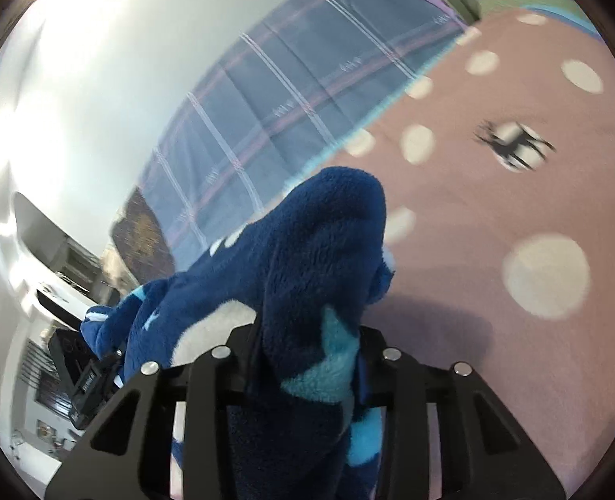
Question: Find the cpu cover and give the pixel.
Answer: I can't spot any cpu cover.

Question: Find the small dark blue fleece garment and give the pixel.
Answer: x=316, y=271

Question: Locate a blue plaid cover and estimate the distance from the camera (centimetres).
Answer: x=273, y=113, 66.8 cm

